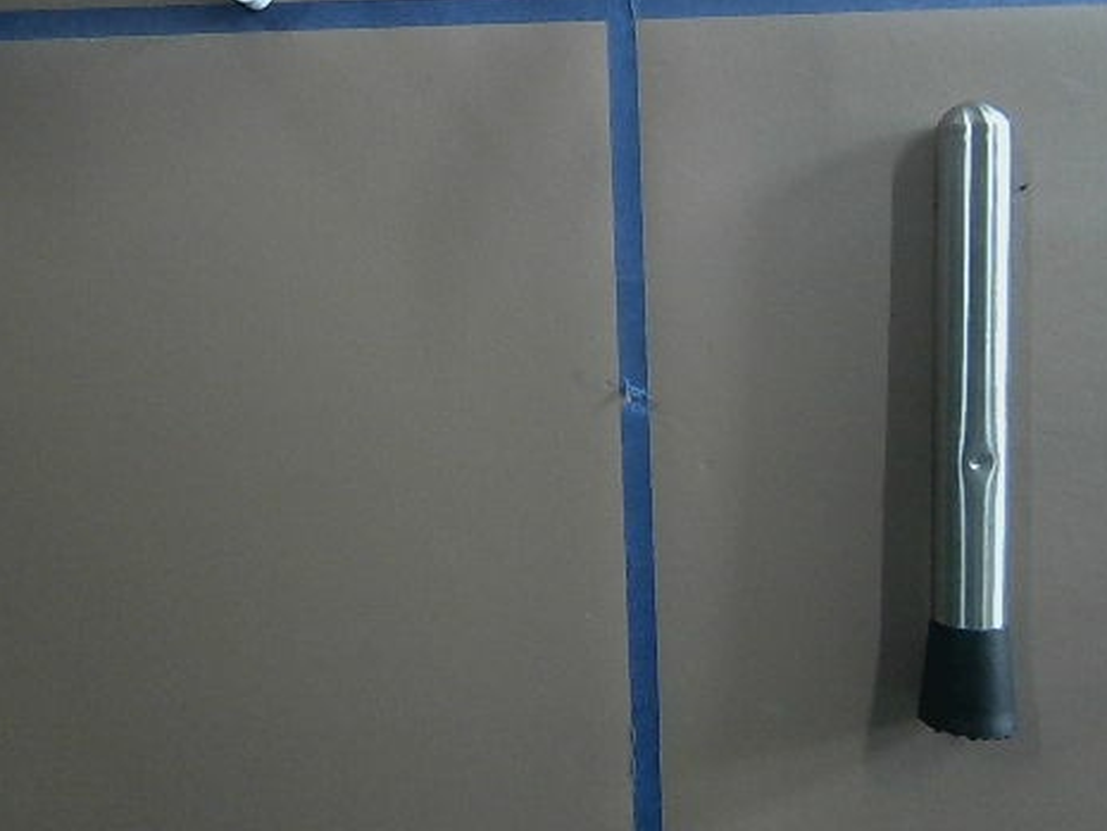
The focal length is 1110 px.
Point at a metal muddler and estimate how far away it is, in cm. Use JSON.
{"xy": [970, 663], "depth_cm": 36.6}
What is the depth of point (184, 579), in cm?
37.9
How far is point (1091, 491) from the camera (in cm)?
38.6
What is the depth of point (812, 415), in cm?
38.3
